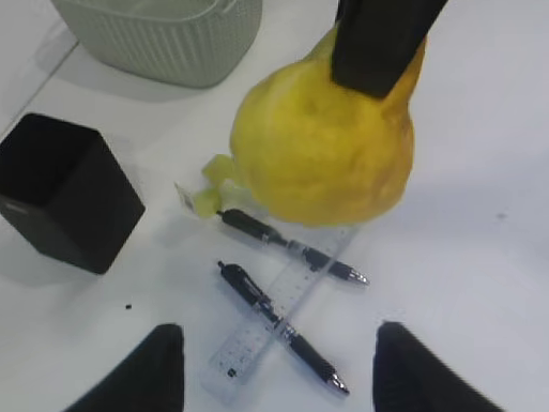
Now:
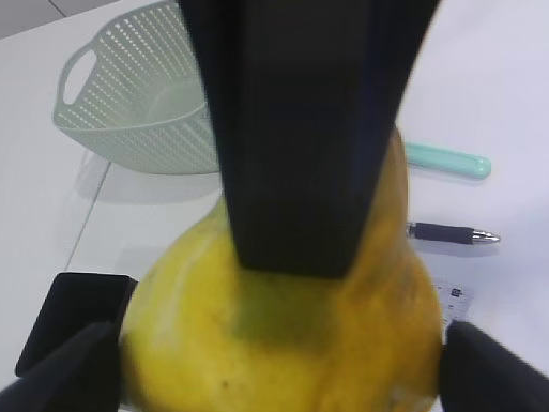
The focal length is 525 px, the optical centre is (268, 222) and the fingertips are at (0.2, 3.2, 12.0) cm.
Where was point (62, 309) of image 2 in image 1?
[29, 143]
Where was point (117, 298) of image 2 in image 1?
[85, 145]
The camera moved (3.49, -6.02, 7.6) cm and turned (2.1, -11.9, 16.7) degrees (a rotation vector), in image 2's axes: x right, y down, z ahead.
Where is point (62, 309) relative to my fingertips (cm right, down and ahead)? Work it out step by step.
Same point in image 1: (29, 143)
Lens distortion: small
Corrected for the turn = (29, 143) rotated by (-2.1, 11.9, -16.7) degrees = (141, 219)
Shift in y = 219 - 309 = -90 px
Pixels from centre = 219 - 222 = -3 px
Depth = (focal length * move down - pixels from centre * move ahead) / shift = (525 * (-6.02) - (-3) * 7.6) / (-90) = (-3160.5 - (-22.8)) / (-90) = -3137.7 / (-90) = 34.9 cm
Right of the camera = (x - centre x) * depth / focal length = (62 - 268) * 34.9 / 525 = -13.7 cm
Down from the camera = (y - centre y) * depth / focal length = (309 - 222) * 34.9 / 525 = 5.8 cm
Offset = (right, down, depth) - fingertips = (-13.7, 5.8, 34.9) - (0.2, 3.2, 12.0) = (-13.9, 2.6, 22.9) cm
Between the fingers? no
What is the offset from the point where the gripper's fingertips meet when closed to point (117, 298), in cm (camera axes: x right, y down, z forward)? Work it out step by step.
Same point in image 1: (85, 145)
Lens distortion: small
Corrected for the turn = (85, 145) rotated by (-2.1, 11.9, -16.7) degrees = (189, 205)
Shift in y = 205 - 298 = -93 px
Pixels from centre = 205 - 222 = -17 px
Depth = (focal length * move down - pixels from centre * move ahead) / shift = (525 * (-6.02) - (-17) * 7.6) / (-93) = (-3160.5 - (-129.2)) / (-93) = -3031.3 / (-93) = 32.6 cm
Right of the camera = (x - centre x) * depth / focal length = (117 - 268) * 32.6 / 525 = -9.4 cm
Down from the camera = (y - centre y) * depth / focal length = (298 - 222) * 32.6 / 525 = 4.7 cm
Offset = (right, down, depth) - fingertips = (-9.4, 4.7, 32.6) - (0.2, 3.2, 12.0) = (-9.6, 1.5, 20.6) cm
Between the fingers? no
